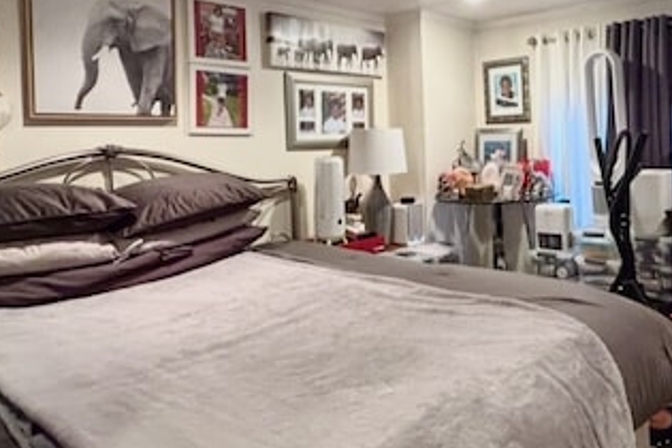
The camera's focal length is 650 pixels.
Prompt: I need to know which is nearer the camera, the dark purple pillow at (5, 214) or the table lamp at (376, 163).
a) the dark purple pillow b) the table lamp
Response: a) the dark purple pillow

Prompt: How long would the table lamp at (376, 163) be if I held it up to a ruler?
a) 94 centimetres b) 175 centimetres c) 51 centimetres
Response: c) 51 centimetres

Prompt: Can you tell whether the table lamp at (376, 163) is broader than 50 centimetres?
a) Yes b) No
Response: b) No

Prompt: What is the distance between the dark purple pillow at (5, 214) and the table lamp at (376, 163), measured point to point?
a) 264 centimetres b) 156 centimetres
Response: b) 156 centimetres

